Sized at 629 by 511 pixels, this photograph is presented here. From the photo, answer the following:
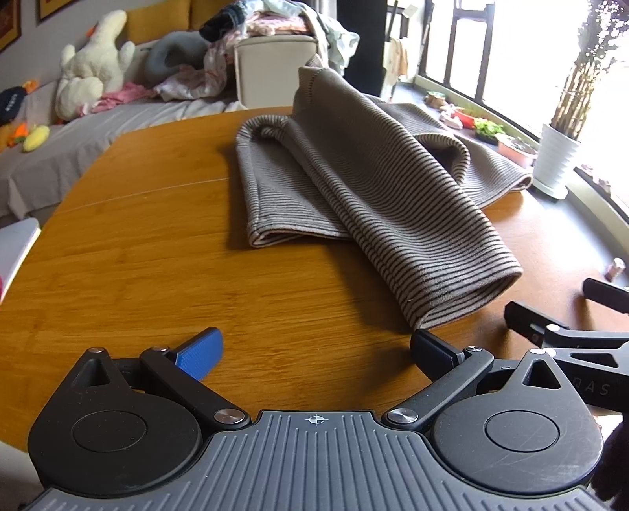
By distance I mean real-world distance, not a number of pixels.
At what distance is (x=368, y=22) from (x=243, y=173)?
125.3 centimetres

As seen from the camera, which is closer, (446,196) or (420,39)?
(446,196)

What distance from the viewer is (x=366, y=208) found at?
0.753ft

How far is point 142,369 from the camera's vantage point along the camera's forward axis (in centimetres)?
8.4

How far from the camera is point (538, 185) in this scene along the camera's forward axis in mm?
1354

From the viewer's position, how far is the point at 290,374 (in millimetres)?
149

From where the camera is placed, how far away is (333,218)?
0.24 meters

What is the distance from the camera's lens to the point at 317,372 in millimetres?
151

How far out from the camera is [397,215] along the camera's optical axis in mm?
221

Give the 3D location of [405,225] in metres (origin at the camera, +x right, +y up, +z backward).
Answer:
(0.067, 0.026, -0.213)

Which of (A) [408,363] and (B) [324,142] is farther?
(B) [324,142]

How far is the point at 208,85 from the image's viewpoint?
2.541ft

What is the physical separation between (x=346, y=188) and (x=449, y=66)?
353.3 cm

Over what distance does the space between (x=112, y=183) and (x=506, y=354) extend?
0.45 m

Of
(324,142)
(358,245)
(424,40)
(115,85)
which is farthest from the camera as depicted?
(424,40)

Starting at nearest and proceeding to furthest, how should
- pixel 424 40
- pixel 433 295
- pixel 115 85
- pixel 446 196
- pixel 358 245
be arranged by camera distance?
pixel 433 295
pixel 446 196
pixel 358 245
pixel 115 85
pixel 424 40

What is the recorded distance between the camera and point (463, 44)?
2.23 m

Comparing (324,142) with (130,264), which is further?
(324,142)

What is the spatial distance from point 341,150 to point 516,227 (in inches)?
8.53

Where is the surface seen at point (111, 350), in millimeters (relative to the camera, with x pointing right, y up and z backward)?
(-128, -57, -145)

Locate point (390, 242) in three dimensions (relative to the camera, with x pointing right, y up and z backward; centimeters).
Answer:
(5.1, 1.2, -19.4)

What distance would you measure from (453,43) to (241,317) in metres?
3.70

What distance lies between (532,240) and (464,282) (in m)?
0.19
